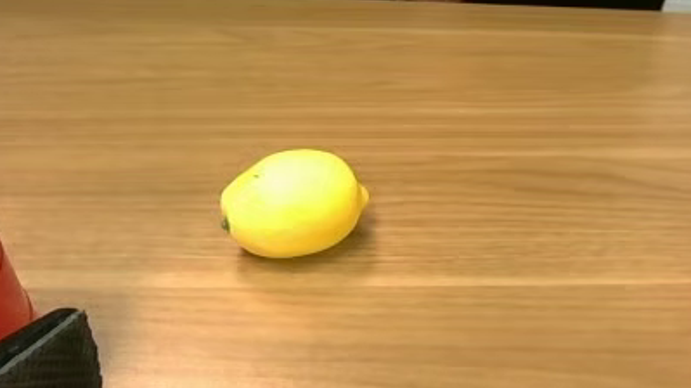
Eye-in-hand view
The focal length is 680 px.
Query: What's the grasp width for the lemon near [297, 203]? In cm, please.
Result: 6.0 centimetres
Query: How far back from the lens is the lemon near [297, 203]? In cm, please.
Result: 30.3 centimetres
